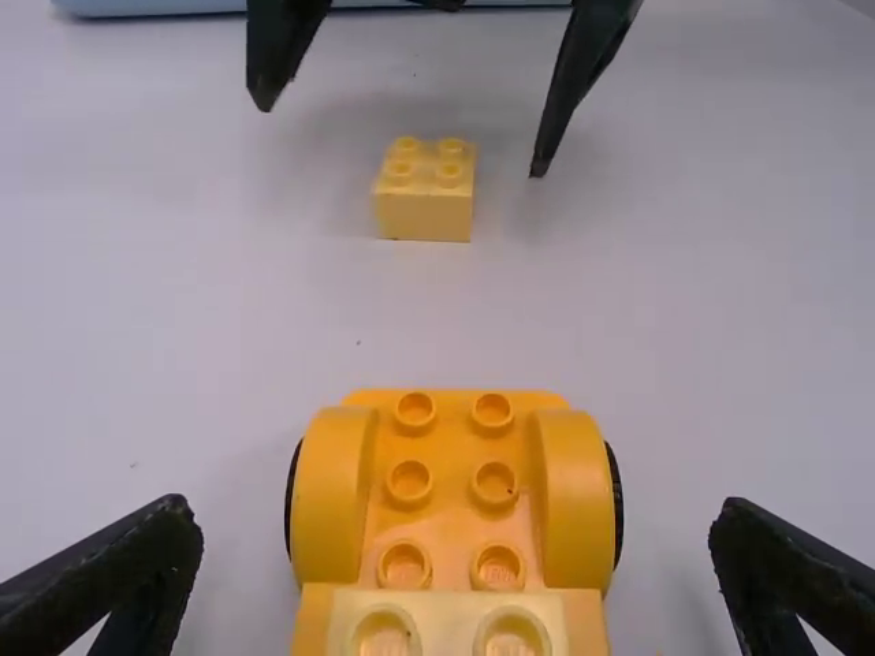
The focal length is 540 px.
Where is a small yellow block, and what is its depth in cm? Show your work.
Position in the image: (424, 187)
Endpoints: (373, 187), (472, 190)
Size in pixels = sqrt((472 - 373)**2 + (190 - 187)**2) = 99 px
Physical size ~ 3.2 cm
Depth = focal length * physical size / size in pixels = 540 * 3.2 / 99 = 17.5 cm
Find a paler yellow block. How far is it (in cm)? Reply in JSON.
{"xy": [342, 621], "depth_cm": 7.0}
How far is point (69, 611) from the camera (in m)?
0.07
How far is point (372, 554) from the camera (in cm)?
9.3
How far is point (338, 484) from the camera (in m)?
0.09
